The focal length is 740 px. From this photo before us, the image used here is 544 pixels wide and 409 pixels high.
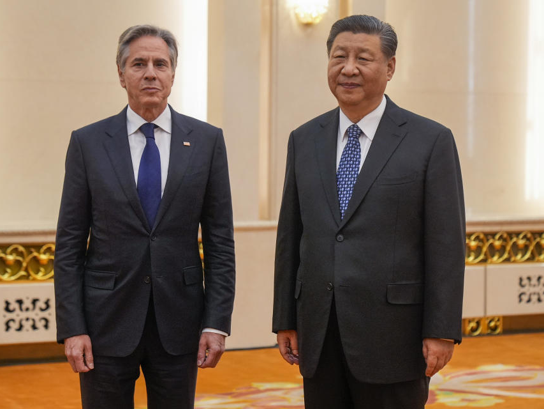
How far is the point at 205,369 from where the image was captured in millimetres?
5042

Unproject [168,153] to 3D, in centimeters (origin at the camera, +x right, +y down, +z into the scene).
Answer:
(-34, -17, 246)

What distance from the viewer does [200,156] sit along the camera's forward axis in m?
2.46

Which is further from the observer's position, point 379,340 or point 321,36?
point 321,36

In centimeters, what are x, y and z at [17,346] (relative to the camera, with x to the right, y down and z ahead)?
(-181, 101, 525)

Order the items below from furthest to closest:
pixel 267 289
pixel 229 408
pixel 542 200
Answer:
1. pixel 542 200
2. pixel 267 289
3. pixel 229 408

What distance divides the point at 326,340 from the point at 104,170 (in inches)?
35.1

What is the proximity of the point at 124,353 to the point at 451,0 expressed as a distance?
5.50 meters

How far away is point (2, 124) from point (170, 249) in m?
3.84

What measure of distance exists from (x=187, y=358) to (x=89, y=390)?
0.32 meters

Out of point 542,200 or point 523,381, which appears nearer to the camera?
point 523,381

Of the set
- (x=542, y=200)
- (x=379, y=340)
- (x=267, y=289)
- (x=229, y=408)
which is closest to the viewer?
(x=379, y=340)

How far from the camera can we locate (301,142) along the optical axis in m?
2.45

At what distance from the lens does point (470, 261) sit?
6117 millimetres

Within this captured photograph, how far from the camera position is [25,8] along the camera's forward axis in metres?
5.71

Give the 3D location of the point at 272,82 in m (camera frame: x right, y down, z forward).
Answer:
(0.00, -1.00, 6.06)

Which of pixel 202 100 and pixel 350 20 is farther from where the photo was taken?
pixel 202 100

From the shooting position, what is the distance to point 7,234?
199 inches

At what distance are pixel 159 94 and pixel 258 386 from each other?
276 cm

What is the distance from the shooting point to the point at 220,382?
4778 mm

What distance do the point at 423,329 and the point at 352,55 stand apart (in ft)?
2.80

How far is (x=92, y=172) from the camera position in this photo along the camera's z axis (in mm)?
2392

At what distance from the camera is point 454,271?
87.1 inches
